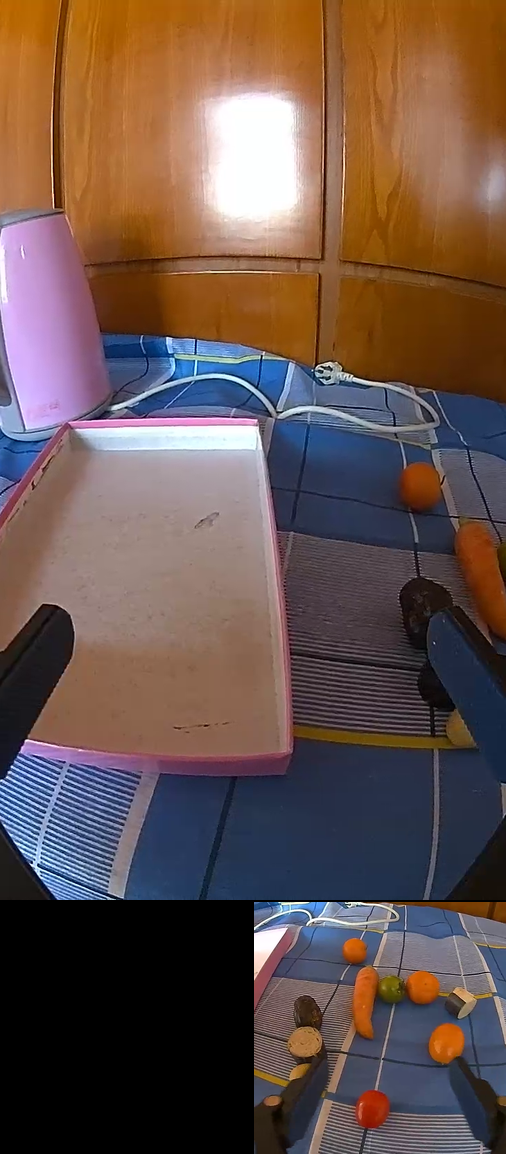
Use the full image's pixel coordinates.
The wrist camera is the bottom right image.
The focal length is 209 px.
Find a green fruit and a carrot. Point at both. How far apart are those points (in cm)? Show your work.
Green fruit: at (391, 989), depth: about 23.5 cm
Carrot: at (365, 1001), depth: about 22.7 cm
Difference in the image plane: about 3.1 cm
Depth difference = 23.5 - 22.7 = 0.8 cm
Distance = sqrt(difference in the image plane^2 + depth difference^2) = sqrt(3.1^2 + 0.8^2) = 3.2 cm
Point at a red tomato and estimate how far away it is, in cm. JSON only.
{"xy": [372, 1108], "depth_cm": 13.8}
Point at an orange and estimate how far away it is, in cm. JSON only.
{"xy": [446, 1042], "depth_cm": 18.0}
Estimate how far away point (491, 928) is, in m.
0.419
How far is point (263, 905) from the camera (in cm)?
49.2
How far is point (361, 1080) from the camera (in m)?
0.176
